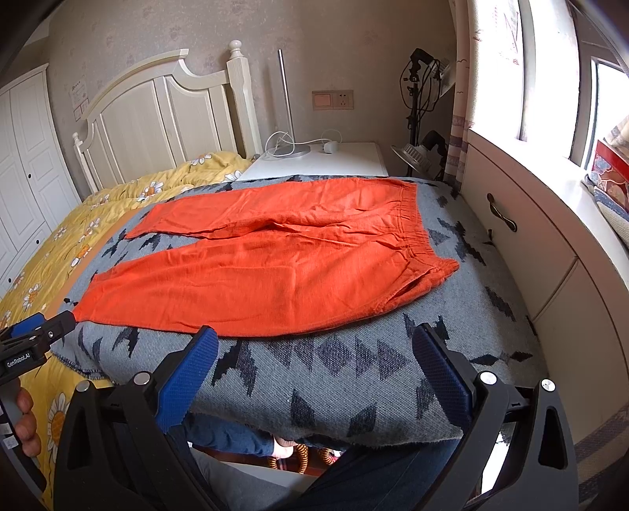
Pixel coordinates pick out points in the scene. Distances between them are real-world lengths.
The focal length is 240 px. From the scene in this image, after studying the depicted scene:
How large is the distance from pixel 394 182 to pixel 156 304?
58.5cm

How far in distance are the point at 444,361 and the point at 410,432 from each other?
0.195 meters

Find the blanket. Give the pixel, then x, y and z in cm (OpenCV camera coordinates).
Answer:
(354, 374), at (4.3, 12.8, 25.1)

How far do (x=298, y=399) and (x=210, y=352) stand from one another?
0.174 m

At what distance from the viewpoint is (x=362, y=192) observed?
1.762 feet

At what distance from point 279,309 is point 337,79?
968mm

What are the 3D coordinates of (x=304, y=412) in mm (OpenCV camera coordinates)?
(-12, 162, 224)

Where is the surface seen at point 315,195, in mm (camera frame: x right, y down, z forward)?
(-1, -153, 553)

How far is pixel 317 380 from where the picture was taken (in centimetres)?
25.1

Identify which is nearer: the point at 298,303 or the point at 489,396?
the point at 489,396

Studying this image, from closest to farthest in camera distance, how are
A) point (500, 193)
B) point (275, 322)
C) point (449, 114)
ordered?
point (275, 322), point (500, 193), point (449, 114)

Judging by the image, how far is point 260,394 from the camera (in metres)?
0.241

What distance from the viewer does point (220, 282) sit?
0.370 metres

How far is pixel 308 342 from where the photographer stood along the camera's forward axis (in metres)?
0.288

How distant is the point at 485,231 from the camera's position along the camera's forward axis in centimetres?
43.1

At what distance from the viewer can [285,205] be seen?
537 mm

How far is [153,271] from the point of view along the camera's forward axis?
39.2cm

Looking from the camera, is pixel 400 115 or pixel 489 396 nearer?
pixel 489 396
